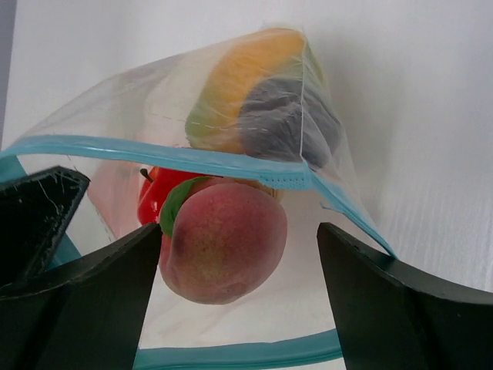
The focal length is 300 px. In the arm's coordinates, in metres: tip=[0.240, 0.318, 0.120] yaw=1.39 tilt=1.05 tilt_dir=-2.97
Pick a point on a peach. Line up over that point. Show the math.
Peach: pixel (223, 247)
Going straight down, the gripper lands at: (238, 228)
Error right in the image ~ 0.004 m
Error up in the image ~ -0.006 m
Image right, in the arm's axes = (cos(yaw), sin(yaw)) = (cos(1.39), sin(1.39)) = (0.180, 0.984)
Image up, in the arm's axes = (-sin(yaw), cos(yaw)) = (-0.984, 0.180)
Move = error right * image right + error up * image up = 0.004 * (0.180, 0.984) + (-0.006) * (-0.984, 0.180) = (0.007, 0.003) m
Goal = tip + move = (0.240, 0.318) + (0.007, 0.003) = (0.247, 0.321) m
Length of the move = sqrt(0.007**2 + 0.003**2) = 0.008 m
Lined up before moving (within 0.02 m)? 0.008 < 0.02, so yes
